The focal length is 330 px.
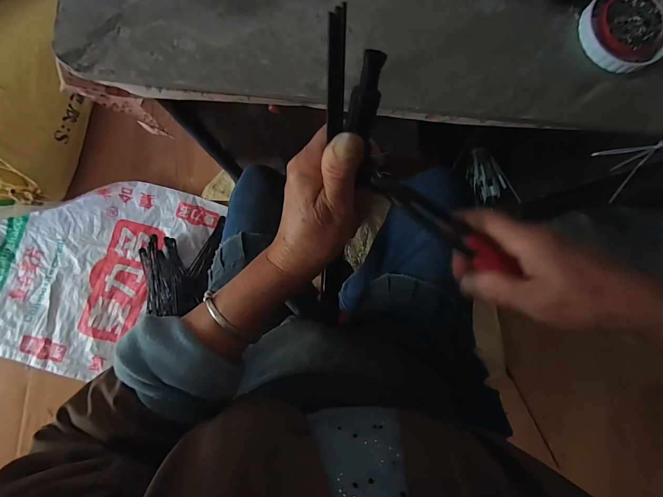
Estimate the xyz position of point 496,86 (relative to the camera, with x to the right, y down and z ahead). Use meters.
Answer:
(0.170, -0.167, 0.326)

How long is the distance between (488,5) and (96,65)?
0.40 meters

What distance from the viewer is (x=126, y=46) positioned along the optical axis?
315 mm

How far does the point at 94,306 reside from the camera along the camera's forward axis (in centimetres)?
107.7

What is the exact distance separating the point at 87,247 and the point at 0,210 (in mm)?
234

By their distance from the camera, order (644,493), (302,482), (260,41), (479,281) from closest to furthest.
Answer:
(302,482) < (479,281) < (260,41) < (644,493)

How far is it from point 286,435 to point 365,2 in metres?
0.40

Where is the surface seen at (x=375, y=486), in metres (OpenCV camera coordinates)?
(0.027, 0.143, 0.203)

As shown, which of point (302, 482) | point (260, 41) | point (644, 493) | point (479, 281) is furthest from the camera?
point (644, 493)

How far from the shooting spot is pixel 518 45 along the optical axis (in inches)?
13.08

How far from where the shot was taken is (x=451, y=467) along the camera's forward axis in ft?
0.63

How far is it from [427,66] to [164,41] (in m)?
0.26

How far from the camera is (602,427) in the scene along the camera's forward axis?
3.497 feet

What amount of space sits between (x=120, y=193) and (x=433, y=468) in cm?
120.4

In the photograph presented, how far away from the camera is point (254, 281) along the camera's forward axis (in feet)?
0.81

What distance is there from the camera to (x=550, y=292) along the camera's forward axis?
21.8 centimetres

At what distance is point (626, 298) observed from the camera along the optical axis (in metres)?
0.20

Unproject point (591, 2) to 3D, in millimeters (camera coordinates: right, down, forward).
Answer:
(272, -257, 325)

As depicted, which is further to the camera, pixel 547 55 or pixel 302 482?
pixel 547 55

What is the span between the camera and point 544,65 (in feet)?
1.08

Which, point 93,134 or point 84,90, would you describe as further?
point 93,134

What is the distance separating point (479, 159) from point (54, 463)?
3.957 ft

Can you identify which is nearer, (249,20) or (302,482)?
(302,482)
